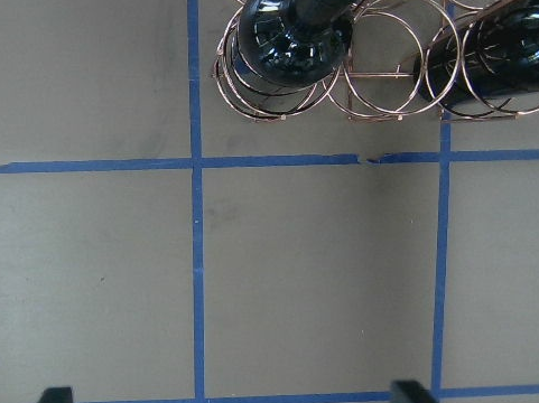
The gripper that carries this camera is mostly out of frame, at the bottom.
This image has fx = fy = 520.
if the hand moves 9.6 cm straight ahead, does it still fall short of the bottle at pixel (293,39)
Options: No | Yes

Yes

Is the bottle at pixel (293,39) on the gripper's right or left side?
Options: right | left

right

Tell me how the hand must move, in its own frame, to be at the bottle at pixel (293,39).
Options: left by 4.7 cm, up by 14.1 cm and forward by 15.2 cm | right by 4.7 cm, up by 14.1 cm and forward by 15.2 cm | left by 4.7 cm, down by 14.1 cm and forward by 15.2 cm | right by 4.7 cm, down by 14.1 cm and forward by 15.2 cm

right by 4.7 cm, up by 14.1 cm and forward by 15.2 cm

